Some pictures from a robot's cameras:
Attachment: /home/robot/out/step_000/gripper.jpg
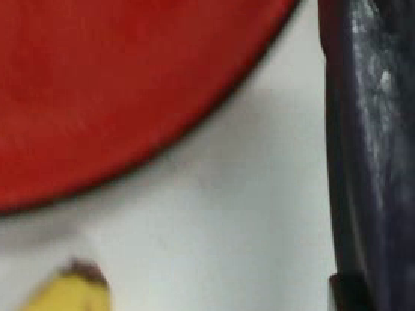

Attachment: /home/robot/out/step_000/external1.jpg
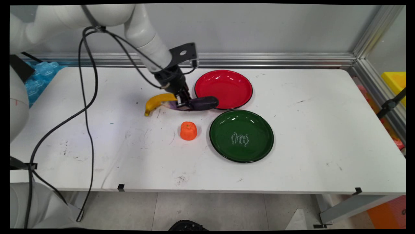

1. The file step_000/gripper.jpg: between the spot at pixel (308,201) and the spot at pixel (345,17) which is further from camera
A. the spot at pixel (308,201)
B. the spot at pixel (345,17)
A.
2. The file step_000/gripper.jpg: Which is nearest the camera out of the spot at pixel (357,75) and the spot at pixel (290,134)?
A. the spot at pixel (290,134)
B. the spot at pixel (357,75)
B.
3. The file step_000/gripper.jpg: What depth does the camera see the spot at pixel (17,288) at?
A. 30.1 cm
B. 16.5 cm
A.
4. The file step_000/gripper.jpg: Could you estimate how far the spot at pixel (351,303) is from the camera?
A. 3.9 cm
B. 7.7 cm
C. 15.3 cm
C.
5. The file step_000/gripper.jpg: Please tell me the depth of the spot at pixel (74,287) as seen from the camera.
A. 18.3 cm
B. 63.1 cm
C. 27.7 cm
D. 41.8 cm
C.
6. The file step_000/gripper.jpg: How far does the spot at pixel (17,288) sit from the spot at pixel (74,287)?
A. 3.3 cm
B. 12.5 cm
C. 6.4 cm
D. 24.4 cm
A.
